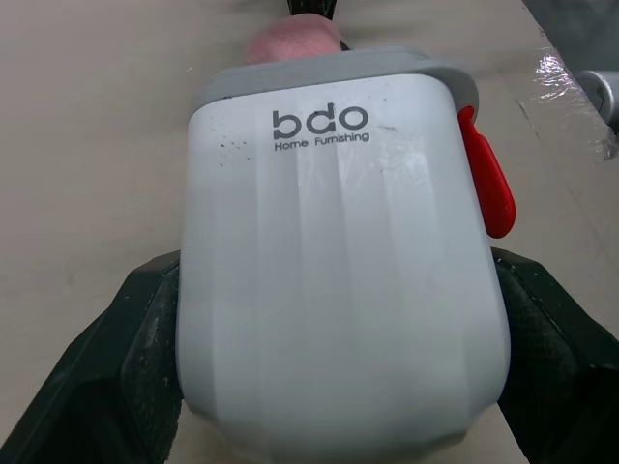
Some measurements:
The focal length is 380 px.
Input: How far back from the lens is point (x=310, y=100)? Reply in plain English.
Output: It's 0.078m away.
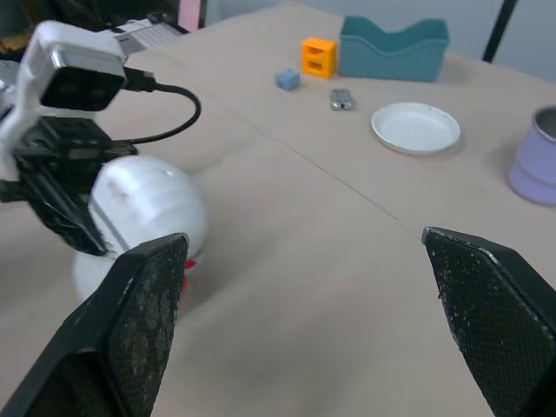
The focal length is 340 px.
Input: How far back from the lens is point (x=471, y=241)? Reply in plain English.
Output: It's 0.080m away.
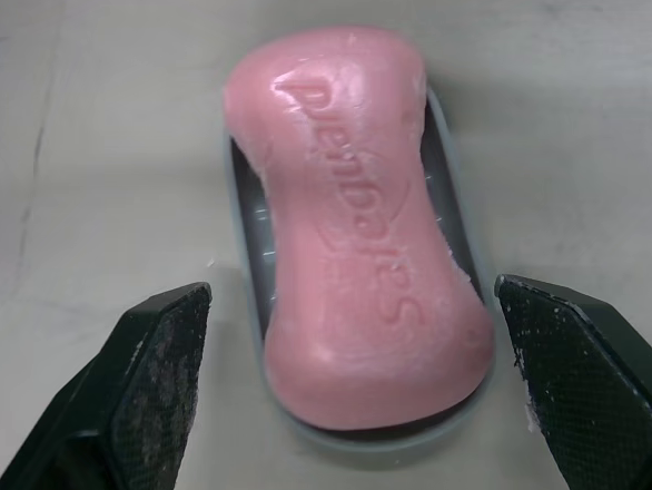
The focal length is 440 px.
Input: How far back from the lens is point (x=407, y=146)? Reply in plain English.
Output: It's 0.092m away.
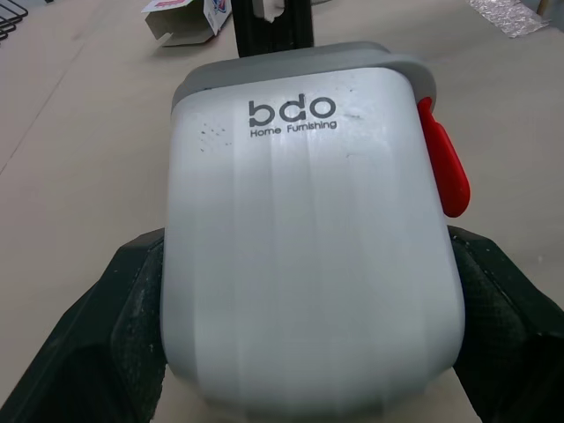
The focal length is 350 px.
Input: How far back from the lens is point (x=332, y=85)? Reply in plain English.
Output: It's 0.077m away.
